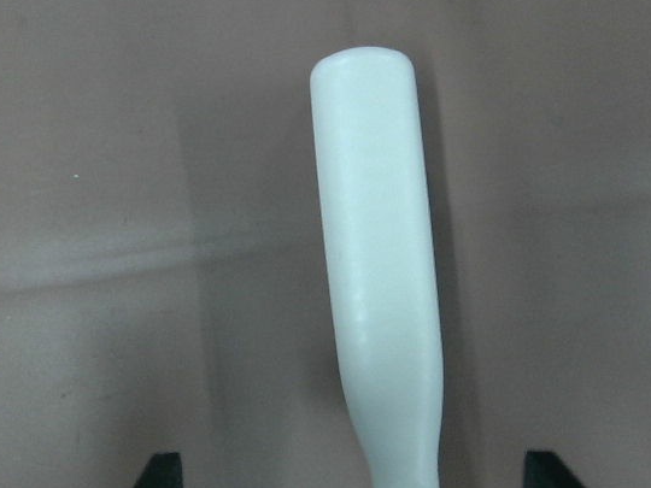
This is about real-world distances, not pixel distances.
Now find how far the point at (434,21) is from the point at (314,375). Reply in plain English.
0.174 m or so.
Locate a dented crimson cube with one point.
I don't see a dented crimson cube.
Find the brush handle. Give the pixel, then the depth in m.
(376,275), 0.199 m
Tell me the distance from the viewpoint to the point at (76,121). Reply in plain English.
It's 0.259 m away.
